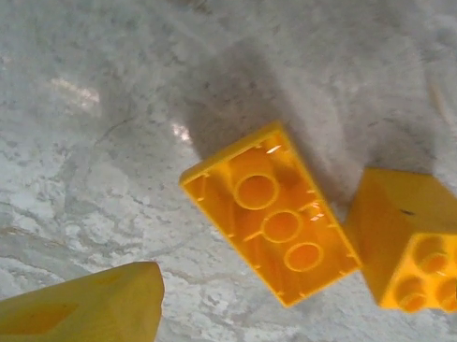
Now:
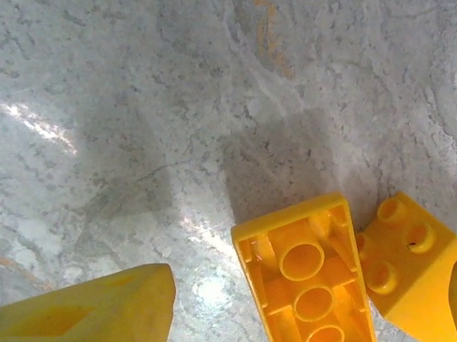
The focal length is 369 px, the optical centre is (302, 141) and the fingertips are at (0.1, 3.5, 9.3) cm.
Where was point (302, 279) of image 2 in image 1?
[260, 208]
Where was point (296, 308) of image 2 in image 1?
[265, 232]
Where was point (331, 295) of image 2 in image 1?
[297, 218]
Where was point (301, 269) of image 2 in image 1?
[257, 199]
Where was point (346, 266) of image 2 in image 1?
[305, 189]
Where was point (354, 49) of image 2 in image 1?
out of view
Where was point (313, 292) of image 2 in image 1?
[277, 216]
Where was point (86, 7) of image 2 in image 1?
out of view
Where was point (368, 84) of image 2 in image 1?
[295, 0]
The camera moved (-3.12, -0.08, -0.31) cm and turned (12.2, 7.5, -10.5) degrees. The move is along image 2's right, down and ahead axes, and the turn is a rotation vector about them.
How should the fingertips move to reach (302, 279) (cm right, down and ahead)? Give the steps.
Match in image 1: (260, 208)
Lens distortion: small
With the camera's turn undone = (260, 208) rotated by (-12.2, -7.5, 10.5) degrees = (185, 282)
Parallax in x = 185 − 302 = -117 px
Pixels from centre = 185 − 302 = -117 px
Depth = (focal length × move right − pixels from centre × move ahead) / parallax = (369 × (-3.12) − (-117) × (-0.31)) / (-117) = (-1151.28 − 36.27) / (-117) = -1187.55 / (-117) = 10.2 cm
Right of the camera = (x − centre x) × depth / focal length = (302 − 302) × 10.2 / 369 = 0.0 cm
Down from the camera = (y − centre y) × depth / focal length = (279 − 141) × 10.2 / 369 = 3.8 cm
From the fingertips = (right, down, depth) − fingertips = (0.0, 3.8, 10.2) − (0.1, 3.5, 9.3) = (-0.1, 0.3, 0.9) cm
Between the fingers? maybe
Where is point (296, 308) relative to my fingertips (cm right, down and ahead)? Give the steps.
Match in image 1: (265, 232)
Lens distortion: small
With the camera's turn undone = (265, 232) rotated by (-12.2, -7.5, 10.5) degrees = (185, 311)
Parallax in x = 185 − 296 = -111 px
Pixels from centre = 185 − 302 = -117 px
Depth = (focal length × move right − pixels from centre × move ahead) / parallax = (369 × (-3.12) − (-117) × (-0.31)) / (-111) = (-1151.28 − 36.27) / (-111) = -1187.55 / (-111) = 10.7 cm
Right of the camera = (x − centre x) × depth / focal length = (296 − 302) × 10.7 / 369 = -0.2 cm
Down from the camera = (y − centre y) × depth / focal length = (308 − 141) × 10.7 / 369 = 4.8 cm
From the fingertips = (right, down, depth) − fingertips = (-0.2, 4.8, 10.7) − (0.1, 3.5, 9.3) = (-0.3, 1.3, 1.4) cm
Between the fingers? no
